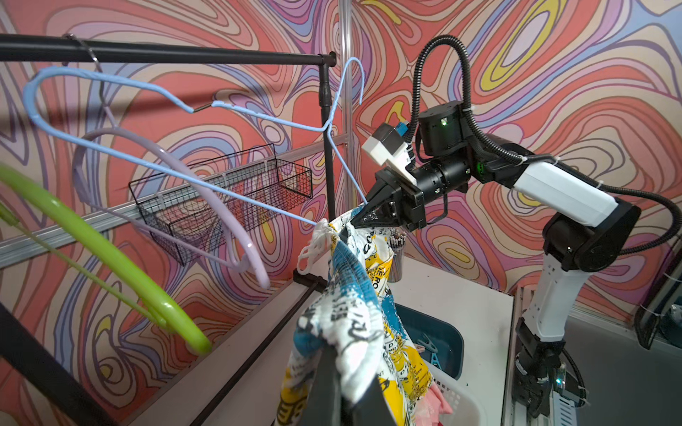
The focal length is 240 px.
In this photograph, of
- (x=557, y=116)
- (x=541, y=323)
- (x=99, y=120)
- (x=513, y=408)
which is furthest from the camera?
(x=557, y=116)

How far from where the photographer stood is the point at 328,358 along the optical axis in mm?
75

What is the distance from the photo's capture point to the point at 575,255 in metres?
0.416

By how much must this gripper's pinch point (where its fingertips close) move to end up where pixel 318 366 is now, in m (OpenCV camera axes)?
(-0.008, -0.003, -0.019)

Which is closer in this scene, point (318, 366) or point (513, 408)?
point (318, 366)

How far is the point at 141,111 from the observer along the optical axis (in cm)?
49.5

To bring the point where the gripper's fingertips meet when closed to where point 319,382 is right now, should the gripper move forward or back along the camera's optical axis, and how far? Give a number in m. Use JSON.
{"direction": "back", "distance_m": 0.027}

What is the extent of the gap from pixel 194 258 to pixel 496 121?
94.2 centimetres

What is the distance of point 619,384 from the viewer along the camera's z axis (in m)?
0.577

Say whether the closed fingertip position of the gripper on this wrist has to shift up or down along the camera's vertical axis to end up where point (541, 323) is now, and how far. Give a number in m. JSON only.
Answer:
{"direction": "down", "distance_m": 0.178}

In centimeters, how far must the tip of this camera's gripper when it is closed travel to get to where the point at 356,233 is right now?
27.4

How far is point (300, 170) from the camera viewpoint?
88.4 centimetres

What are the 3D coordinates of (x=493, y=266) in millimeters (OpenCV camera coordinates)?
(560, 197, 880)

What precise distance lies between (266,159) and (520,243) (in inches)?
34.34

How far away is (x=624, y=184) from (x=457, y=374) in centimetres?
62.3

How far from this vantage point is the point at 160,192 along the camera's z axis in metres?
0.524

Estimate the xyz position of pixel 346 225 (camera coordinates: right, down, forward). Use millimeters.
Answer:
(7, 22, 353)

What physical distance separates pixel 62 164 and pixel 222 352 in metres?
0.556

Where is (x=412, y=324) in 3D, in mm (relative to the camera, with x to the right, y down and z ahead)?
(213, 324, 720)

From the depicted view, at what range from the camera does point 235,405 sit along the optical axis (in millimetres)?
573

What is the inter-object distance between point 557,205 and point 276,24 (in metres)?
0.796

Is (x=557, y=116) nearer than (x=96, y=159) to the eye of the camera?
No

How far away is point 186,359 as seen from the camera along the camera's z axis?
0.673 metres

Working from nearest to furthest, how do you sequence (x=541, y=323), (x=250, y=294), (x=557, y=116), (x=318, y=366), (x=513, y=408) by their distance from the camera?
(x=318, y=366)
(x=541, y=323)
(x=513, y=408)
(x=557, y=116)
(x=250, y=294)

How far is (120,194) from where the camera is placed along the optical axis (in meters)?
0.492

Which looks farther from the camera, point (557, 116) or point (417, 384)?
point (557, 116)

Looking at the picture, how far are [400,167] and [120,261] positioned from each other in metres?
0.304
